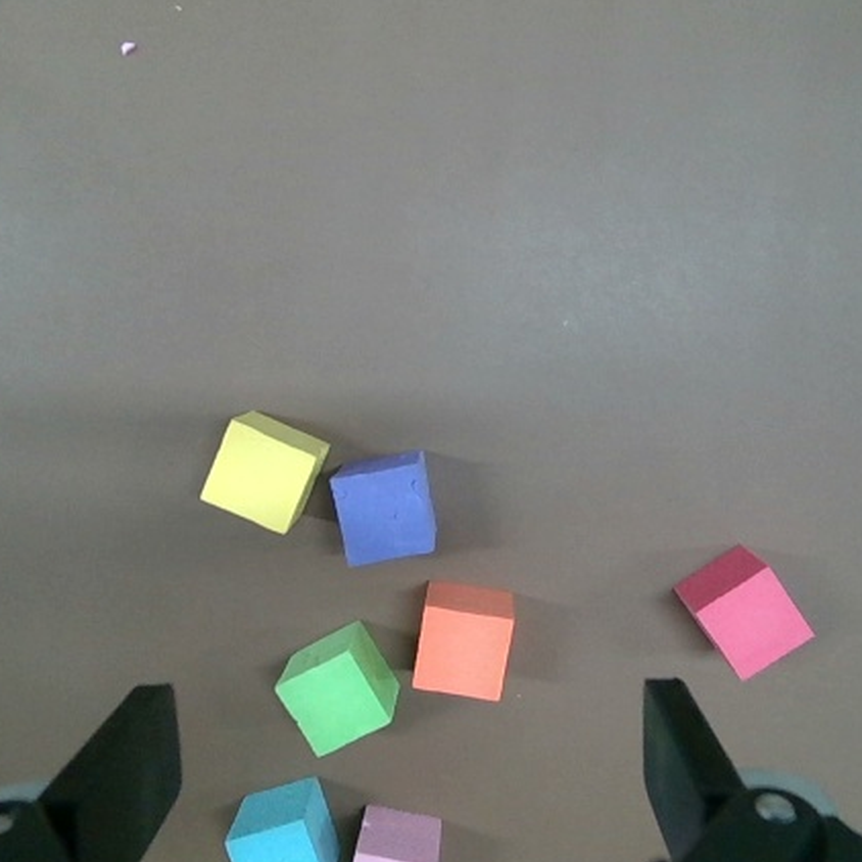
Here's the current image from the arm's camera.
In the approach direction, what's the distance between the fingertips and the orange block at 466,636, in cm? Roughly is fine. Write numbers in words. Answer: Thirty-six centimetres
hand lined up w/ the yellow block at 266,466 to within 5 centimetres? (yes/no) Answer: No
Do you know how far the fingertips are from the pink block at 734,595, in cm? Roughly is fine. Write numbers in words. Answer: Forty-two centimetres
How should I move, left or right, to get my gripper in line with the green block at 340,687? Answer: Left
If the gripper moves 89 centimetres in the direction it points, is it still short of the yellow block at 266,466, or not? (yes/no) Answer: No
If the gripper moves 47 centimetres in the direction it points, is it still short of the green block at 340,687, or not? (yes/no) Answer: No
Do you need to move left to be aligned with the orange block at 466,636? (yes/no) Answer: No
